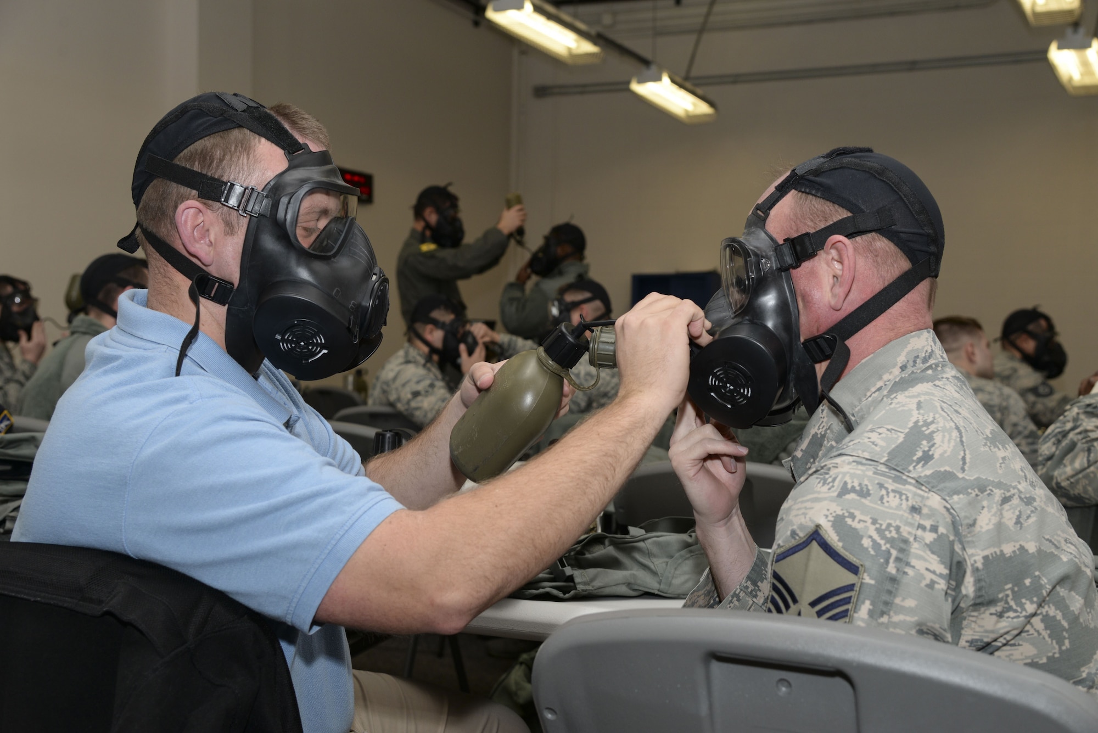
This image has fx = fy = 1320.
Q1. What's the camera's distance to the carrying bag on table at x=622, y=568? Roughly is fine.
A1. roughly 1.7 m

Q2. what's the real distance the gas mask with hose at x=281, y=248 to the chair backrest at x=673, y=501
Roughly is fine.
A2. roughly 0.9 m

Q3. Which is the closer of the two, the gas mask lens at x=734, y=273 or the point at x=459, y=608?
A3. the point at x=459, y=608

